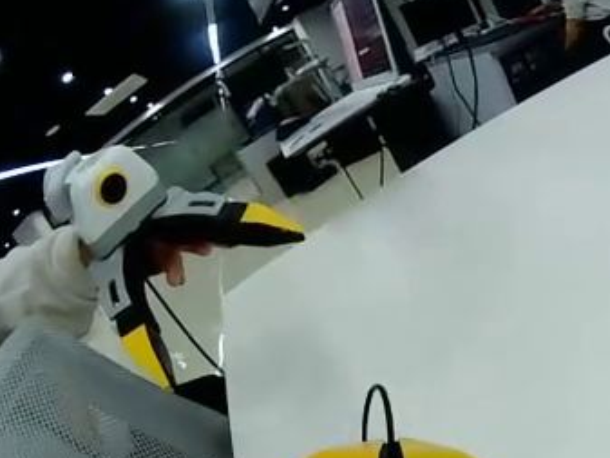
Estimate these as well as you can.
what is distance of point (333, 428) to the camera
Give it in centimeters. Format: JSON
Answer: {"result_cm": 22.6}
Using depth, how far is point (73, 317) from point (495, 163) in centimeters? Format: JSON
Answer: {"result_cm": 50.0}
Check which of point (306, 310) and point (257, 145) is farther from the camera. Format: JSON
Answer: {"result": "point (257, 145)"}
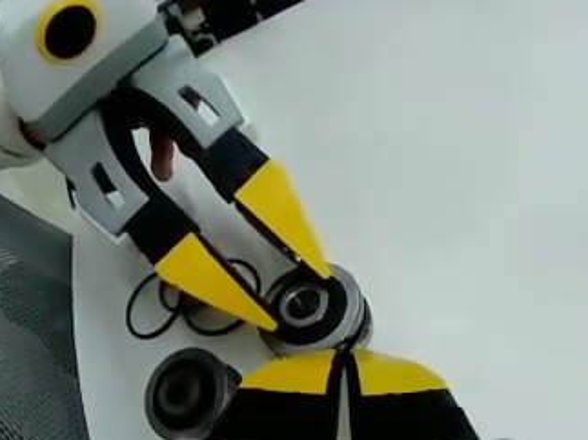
what is distance of point (556, 33) to the camera
Give it in centimeters. Format: JSON
Answer: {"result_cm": 22.8}
Using depth, how far is point (306, 48) from point (15, 82) in centimeters? Format: JSON
Answer: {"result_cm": 32.5}
Check which of point (15, 82) and point (306, 48) is farther from the camera. Format: JSON
Answer: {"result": "point (306, 48)"}
